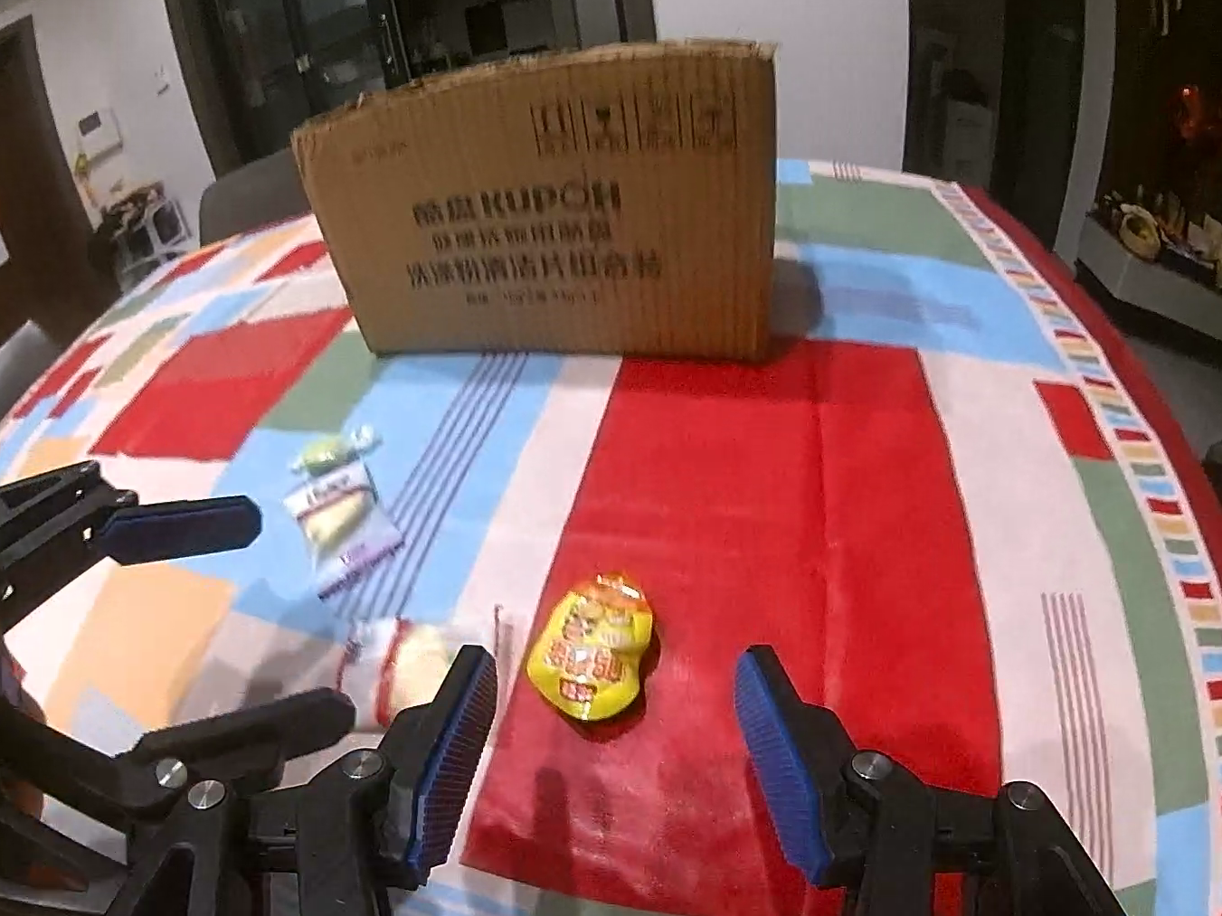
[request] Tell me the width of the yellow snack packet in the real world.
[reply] Around 0.034 meters.
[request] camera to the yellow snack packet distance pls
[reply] Around 0.159 meters.
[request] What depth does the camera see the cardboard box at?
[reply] Around 0.215 meters.
